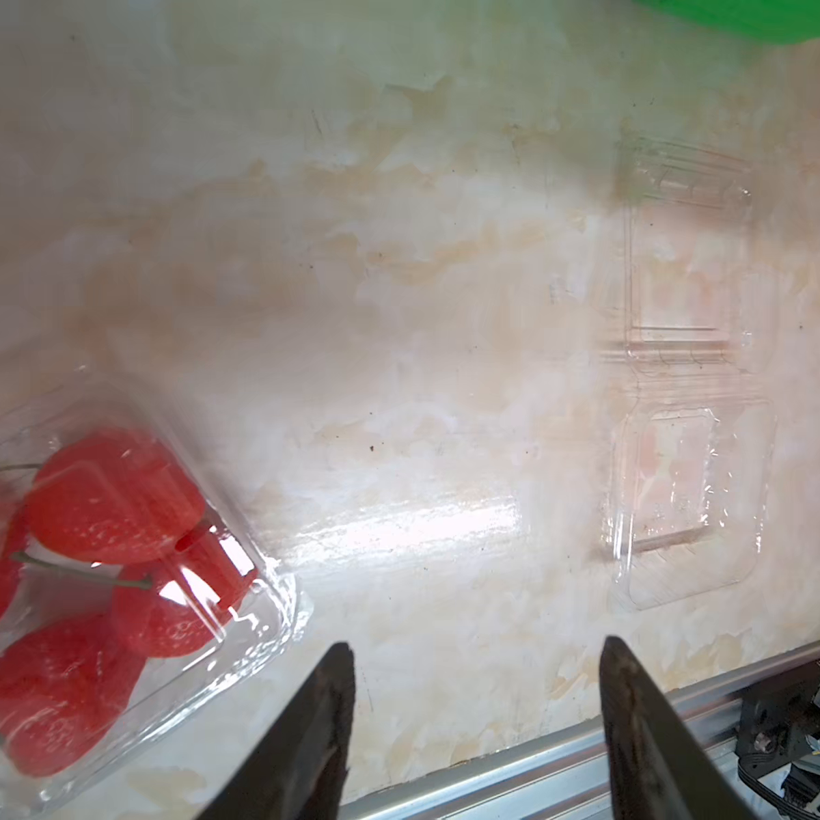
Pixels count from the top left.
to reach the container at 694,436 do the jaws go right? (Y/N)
Y
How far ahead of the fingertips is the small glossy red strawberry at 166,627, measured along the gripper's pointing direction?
1.3 inches
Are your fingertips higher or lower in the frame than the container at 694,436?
lower
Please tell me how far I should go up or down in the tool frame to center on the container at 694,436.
2.0 inches down
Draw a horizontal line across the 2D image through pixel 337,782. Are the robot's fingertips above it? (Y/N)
Y
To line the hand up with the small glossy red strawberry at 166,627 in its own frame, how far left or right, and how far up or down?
3.7 inches left, then 1.3 inches down
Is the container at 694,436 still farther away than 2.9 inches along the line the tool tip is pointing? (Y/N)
Y
